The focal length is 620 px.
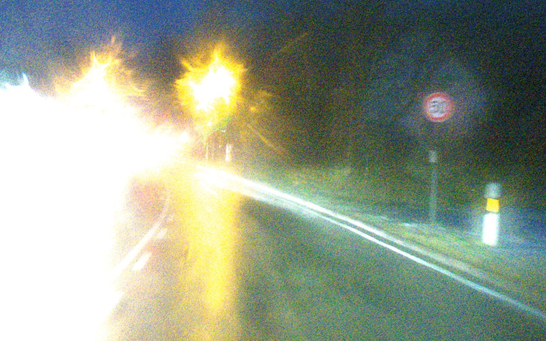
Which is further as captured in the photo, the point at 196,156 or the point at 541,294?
the point at 196,156

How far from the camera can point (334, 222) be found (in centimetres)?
1404

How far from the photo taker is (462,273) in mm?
8111

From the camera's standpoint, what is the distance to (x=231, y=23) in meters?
23.8

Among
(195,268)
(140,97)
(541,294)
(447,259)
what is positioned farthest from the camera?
(140,97)

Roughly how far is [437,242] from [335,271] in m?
2.43

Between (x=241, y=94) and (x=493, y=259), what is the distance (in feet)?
116

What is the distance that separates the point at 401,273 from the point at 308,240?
11.3 ft

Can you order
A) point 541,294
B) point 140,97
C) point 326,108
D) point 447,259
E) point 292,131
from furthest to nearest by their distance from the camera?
point 140,97 > point 292,131 > point 326,108 > point 447,259 > point 541,294

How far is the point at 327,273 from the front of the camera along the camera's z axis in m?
8.13

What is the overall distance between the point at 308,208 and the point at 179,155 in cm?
5477

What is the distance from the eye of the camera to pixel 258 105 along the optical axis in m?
39.6

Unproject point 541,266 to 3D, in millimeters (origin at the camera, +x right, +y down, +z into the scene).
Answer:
(3305, 1128, 7635)

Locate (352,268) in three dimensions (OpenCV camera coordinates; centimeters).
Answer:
(109, 129, 853)

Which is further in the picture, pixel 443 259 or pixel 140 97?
pixel 140 97

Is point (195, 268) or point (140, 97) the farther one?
point (140, 97)

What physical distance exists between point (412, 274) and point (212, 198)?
1366 cm

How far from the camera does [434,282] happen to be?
7.61 meters

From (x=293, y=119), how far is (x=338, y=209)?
1421cm

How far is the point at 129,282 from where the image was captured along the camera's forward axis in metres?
7.25

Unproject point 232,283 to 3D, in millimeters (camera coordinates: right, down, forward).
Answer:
(-485, 1294, 7429)

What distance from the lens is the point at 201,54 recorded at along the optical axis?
2584cm

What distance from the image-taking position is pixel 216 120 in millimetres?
71220
